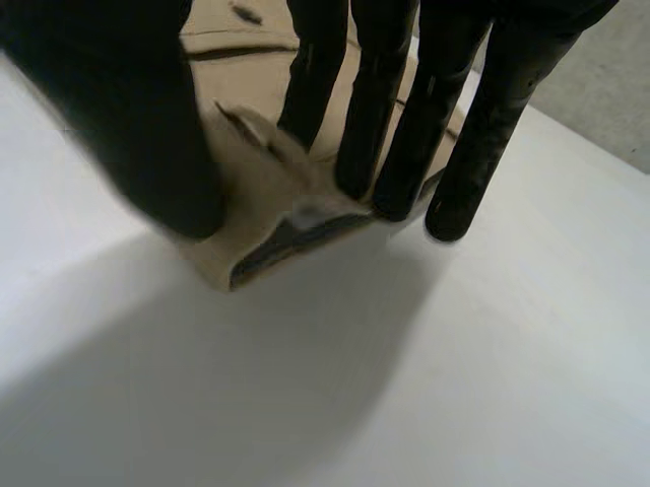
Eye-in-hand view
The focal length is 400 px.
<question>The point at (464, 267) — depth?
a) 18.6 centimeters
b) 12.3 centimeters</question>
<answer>a</answer>
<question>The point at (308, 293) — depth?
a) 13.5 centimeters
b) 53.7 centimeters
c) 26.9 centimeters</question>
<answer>a</answer>
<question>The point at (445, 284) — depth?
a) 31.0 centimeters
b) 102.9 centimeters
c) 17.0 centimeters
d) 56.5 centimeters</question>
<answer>c</answer>
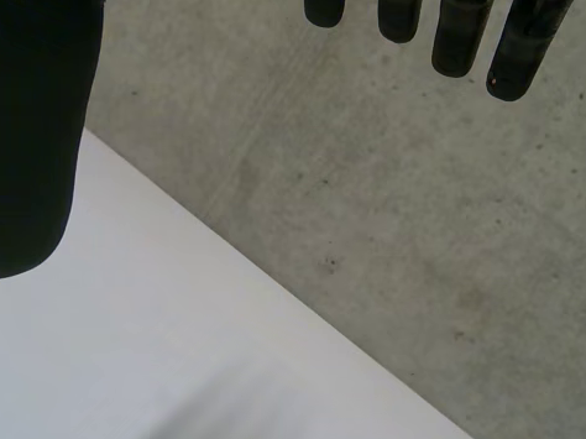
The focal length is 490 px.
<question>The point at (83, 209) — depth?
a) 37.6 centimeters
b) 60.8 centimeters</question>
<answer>b</answer>
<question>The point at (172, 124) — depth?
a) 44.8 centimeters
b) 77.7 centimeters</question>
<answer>b</answer>
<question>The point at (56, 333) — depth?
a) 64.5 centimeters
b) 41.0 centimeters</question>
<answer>b</answer>
